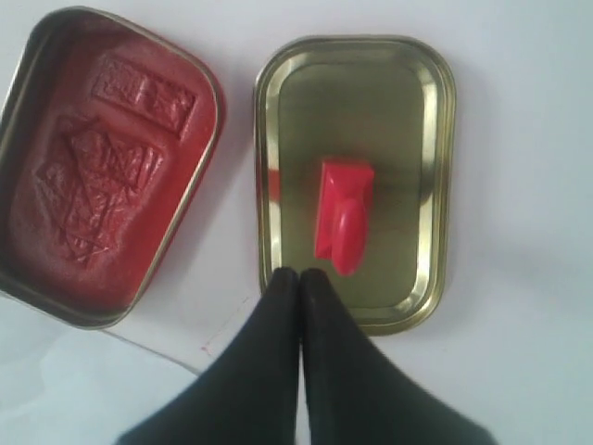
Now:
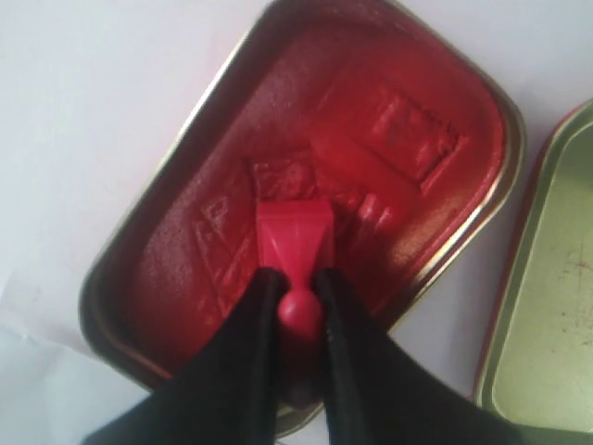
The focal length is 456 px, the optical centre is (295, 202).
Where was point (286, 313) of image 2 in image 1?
moved
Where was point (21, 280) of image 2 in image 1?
out of view
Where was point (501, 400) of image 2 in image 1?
hidden
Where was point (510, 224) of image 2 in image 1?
[251, 149]
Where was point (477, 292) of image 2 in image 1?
[243, 202]
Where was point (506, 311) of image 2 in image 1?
[266, 213]
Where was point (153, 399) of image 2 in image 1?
on the gripper
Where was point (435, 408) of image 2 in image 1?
on the gripper
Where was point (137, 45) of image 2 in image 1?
out of view
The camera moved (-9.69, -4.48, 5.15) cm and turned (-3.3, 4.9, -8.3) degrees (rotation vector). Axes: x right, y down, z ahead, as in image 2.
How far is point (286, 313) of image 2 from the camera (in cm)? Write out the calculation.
In image 1: it moved, so can't triangulate
Estimated depth ~ 9.8 cm
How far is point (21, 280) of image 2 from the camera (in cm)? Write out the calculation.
In image 1: out of view, so can't triangulate
Estimated depth ~ 14.7 cm
